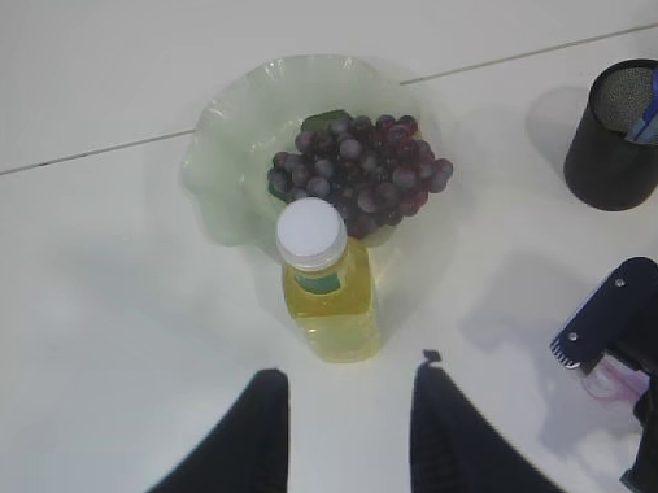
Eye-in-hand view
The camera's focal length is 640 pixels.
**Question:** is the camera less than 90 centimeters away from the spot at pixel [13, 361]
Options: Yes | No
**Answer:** Yes

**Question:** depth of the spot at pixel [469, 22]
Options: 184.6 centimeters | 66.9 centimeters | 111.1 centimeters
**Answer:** 66.9 centimeters

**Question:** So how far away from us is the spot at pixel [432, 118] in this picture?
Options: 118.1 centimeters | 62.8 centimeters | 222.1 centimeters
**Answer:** 62.8 centimeters

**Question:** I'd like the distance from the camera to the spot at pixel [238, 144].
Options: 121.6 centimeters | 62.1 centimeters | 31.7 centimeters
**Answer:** 62.1 centimeters

